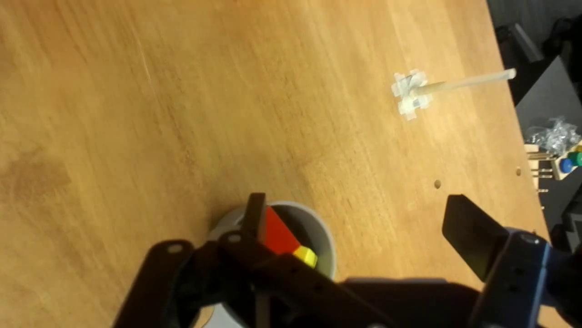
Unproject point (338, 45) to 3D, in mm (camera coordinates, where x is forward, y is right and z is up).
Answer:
(305, 42, 110)

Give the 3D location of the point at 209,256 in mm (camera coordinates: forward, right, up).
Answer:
(112, -28, -31)

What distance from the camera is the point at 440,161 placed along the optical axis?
355 millimetres

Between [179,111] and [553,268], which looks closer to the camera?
[553,268]

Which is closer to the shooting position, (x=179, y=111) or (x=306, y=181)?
(x=179, y=111)

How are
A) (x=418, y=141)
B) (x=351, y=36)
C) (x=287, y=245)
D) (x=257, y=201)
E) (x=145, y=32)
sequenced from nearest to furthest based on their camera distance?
(x=257, y=201)
(x=287, y=245)
(x=145, y=32)
(x=351, y=36)
(x=418, y=141)

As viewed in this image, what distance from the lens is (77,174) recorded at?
221 millimetres

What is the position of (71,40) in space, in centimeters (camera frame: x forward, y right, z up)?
(22.0, -14.6, 8.3)

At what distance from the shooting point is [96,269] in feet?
0.739

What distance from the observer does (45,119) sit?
0.214m

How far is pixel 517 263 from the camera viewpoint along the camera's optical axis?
0.094 metres

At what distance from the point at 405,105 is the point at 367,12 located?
0.097 meters

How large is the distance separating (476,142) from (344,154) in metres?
0.177

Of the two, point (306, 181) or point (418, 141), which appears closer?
point (306, 181)

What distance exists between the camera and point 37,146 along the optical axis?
0.213 m

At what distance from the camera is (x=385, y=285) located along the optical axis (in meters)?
0.095

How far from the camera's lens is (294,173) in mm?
286

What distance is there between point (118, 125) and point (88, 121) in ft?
0.058

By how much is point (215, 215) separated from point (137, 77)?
115 mm

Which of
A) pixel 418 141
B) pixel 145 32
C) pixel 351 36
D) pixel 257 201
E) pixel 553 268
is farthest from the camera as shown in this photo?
pixel 418 141

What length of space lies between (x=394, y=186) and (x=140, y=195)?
8.99 inches

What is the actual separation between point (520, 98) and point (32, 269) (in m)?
0.945

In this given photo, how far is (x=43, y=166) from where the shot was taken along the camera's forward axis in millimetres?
214
